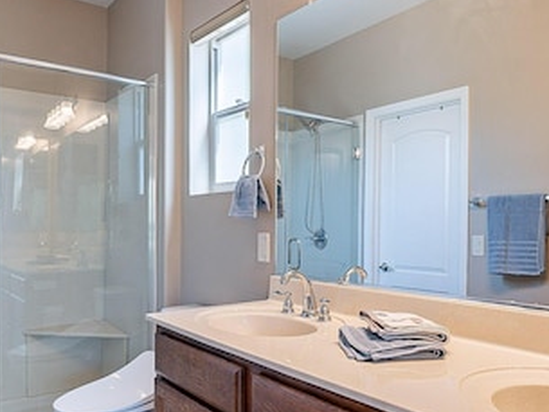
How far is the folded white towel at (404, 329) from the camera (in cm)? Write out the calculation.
Edge pixels: (366, 326), (445, 329)
True span ≈ 19.2 cm
Span in pixels = √((445 - 366)² + (329 - 326)²) = 79 px
Focal length ≈ 510 px
Distance = focal length · true span / span in pixels = 510 · 19.2 / 79 = 123.9 cm
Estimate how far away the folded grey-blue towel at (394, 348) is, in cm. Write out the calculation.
Edge pixels: (337, 338), (444, 356)
True span ≈ 25.0 cm
Span in pixels = √((444 - 337)² + (356 - 338)²) = 109 px
Distance = focal length · true span / span in pixels = 510 · 25.0 / 109 = 117.0 cm
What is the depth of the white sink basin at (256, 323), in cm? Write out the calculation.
Edge pixels: (208, 324), (318, 326)
True span ≈ 38.2 cm
Span in pixels = √((318 - 208)² + (326 - 324)²) = 110 px
Distance = focal length · true span / span in pixels = 510 · 38.2 / 110 = 177.1 cm
